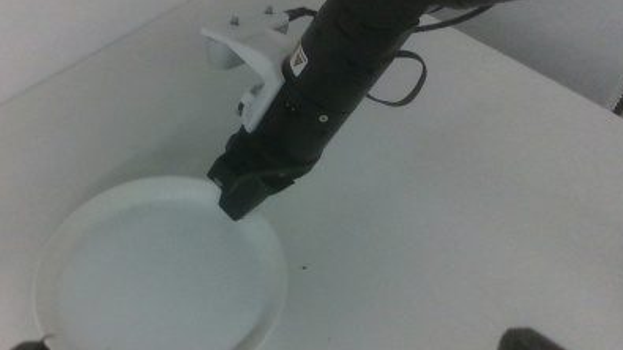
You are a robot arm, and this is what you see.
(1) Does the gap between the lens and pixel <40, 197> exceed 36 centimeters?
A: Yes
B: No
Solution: A
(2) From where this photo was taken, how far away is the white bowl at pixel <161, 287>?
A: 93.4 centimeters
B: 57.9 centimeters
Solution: B
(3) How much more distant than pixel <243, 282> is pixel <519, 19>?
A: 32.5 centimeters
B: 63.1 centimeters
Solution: A
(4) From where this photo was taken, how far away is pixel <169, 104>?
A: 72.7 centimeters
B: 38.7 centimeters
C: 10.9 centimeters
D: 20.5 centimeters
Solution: A
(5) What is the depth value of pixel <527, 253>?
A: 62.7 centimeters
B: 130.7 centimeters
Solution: A
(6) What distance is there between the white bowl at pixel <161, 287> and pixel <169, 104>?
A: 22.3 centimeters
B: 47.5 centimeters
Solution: A
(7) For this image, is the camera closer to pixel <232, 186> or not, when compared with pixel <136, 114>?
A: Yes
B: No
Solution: A
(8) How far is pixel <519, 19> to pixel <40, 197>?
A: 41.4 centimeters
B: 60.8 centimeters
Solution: B
